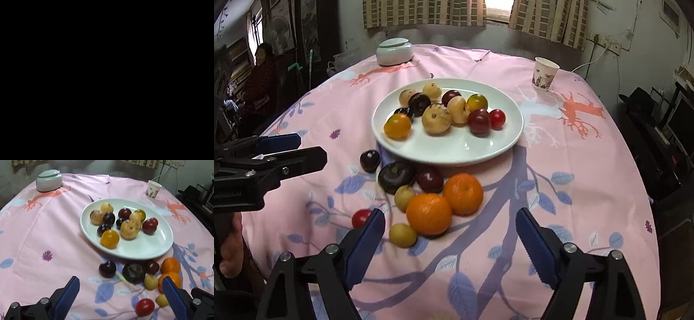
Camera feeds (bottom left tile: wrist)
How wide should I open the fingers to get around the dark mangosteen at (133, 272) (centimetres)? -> 4.4cm
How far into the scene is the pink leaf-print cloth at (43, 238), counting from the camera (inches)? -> 9.7in
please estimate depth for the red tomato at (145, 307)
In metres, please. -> 0.167m
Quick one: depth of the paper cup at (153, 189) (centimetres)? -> 50.2cm
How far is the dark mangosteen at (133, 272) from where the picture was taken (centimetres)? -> 21.6cm
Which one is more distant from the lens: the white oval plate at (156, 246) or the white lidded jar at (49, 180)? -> the white lidded jar
